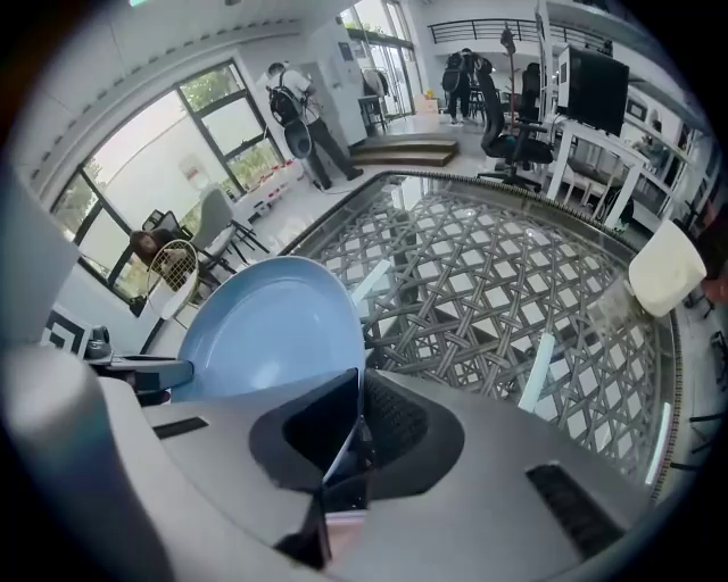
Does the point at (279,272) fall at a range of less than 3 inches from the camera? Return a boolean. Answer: False
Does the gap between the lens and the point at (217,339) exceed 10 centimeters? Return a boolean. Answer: True
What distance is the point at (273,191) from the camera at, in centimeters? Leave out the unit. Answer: 215.5
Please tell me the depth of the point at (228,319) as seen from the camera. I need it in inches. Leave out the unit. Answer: 6.1
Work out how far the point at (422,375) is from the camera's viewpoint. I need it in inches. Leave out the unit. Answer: 5.3
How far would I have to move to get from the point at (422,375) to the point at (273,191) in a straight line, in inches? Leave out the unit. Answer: 112.4
